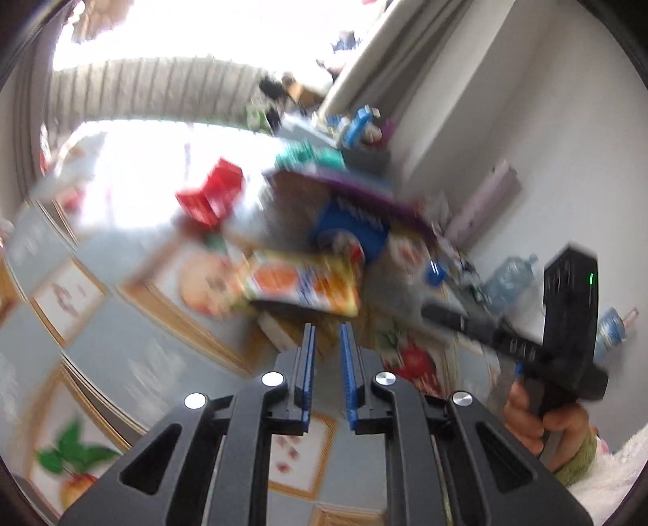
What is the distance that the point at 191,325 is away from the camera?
174 mm

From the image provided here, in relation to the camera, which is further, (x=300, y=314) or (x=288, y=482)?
(x=300, y=314)

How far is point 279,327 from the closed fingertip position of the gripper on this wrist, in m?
0.07

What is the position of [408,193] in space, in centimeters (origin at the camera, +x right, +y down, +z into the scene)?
(53.0, -49.6, 144.0)

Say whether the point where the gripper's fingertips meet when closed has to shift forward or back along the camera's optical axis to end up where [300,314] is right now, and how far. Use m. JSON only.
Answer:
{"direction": "forward", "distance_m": 0.061}

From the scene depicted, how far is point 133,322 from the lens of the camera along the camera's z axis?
150mm

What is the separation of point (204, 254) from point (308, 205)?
12.3 centimetres

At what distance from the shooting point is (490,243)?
1478mm

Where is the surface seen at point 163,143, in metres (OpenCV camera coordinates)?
(-0.290, -0.235, 0.336)

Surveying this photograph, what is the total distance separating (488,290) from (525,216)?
58.8cm

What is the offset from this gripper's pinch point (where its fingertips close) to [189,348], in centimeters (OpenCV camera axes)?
(-10.0, 2.2, 3.1)

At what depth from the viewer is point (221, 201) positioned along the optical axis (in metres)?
0.26

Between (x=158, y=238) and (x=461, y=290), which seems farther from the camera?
(x=461, y=290)

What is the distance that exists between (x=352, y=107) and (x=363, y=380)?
153.6 cm

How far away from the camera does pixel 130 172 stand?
25.4 cm

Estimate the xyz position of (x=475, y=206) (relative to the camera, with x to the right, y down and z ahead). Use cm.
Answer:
(98.5, -43.2, 136.4)

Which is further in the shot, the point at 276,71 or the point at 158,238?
the point at 276,71

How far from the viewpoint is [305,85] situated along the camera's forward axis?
48.21 inches

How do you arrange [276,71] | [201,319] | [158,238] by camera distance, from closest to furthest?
[201,319] < [158,238] < [276,71]

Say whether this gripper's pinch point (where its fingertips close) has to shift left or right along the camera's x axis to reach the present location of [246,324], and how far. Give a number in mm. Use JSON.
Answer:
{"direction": "left", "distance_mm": 64}

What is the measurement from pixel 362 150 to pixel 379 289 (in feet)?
3.23

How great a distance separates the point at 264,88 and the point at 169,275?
1.79m

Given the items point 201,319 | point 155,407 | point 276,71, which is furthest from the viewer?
point 276,71

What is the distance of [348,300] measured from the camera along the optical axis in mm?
188

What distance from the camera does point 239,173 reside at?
0.929ft

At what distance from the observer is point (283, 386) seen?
76 millimetres

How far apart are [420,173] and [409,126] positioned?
0.30 metres
